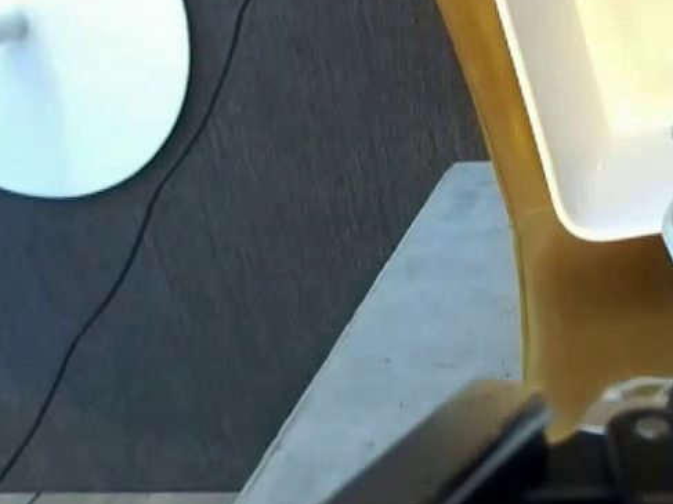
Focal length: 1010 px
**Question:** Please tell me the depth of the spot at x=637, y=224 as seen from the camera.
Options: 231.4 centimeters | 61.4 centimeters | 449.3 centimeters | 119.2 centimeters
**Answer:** 61.4 centimeters

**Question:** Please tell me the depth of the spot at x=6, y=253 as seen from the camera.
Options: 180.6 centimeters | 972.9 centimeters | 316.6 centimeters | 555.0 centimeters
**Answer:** 180.6 centimeters

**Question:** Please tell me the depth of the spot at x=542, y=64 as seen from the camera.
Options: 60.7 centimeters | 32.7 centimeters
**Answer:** 60.7 centimeters

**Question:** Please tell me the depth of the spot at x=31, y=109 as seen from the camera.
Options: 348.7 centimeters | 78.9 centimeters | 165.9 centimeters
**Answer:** 165.9 centimeters

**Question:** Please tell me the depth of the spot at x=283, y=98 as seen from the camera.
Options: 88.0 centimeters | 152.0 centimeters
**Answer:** 152.0 centimeters

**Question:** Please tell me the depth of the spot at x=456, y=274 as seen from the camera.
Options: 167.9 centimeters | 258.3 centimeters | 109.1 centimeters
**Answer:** 109.1 centimeters

